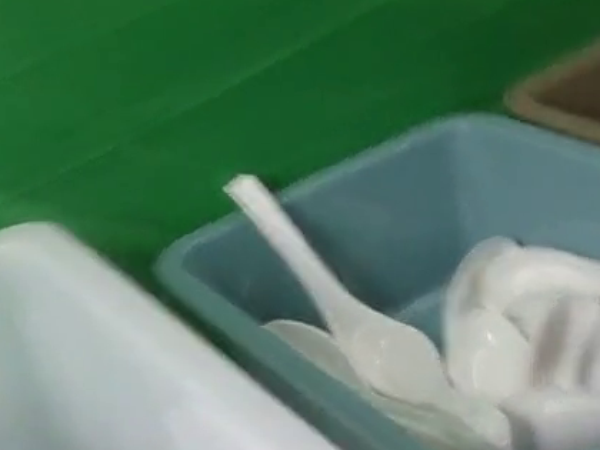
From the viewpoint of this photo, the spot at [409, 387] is 643 millimetres away.
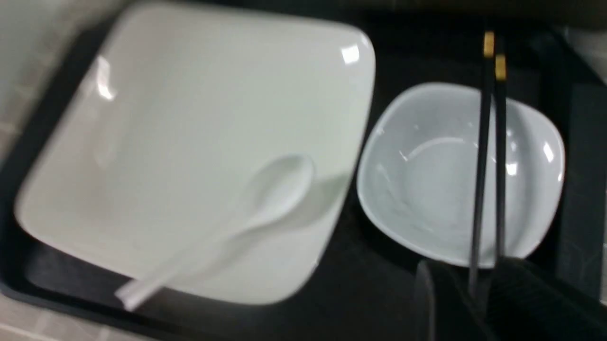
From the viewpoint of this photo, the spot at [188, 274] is 303 millimetres away.
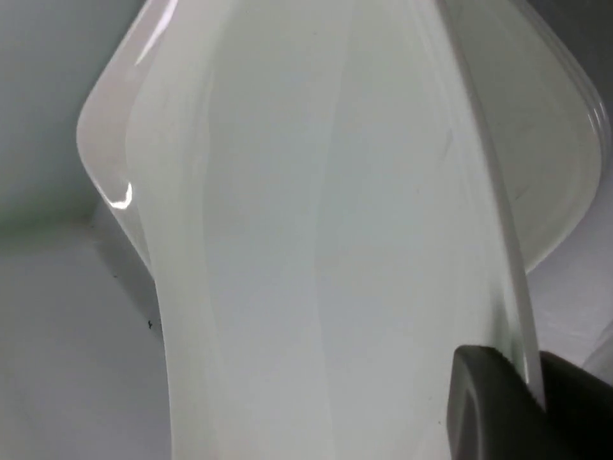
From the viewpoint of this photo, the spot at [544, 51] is 231 millimetres away.
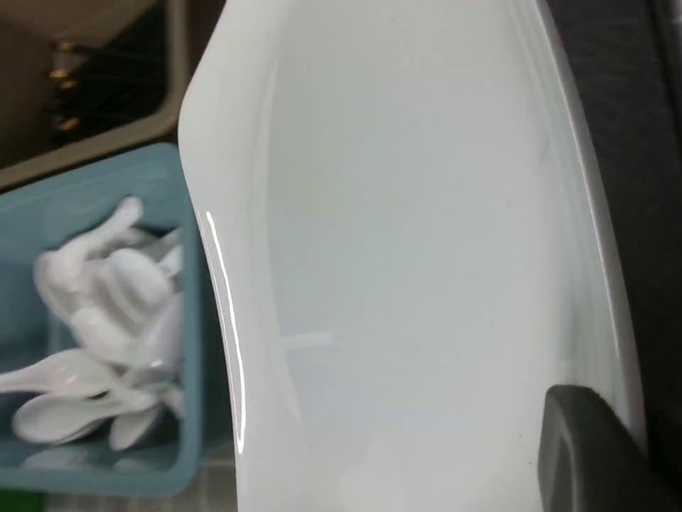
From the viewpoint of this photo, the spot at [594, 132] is 355 millimetres away.
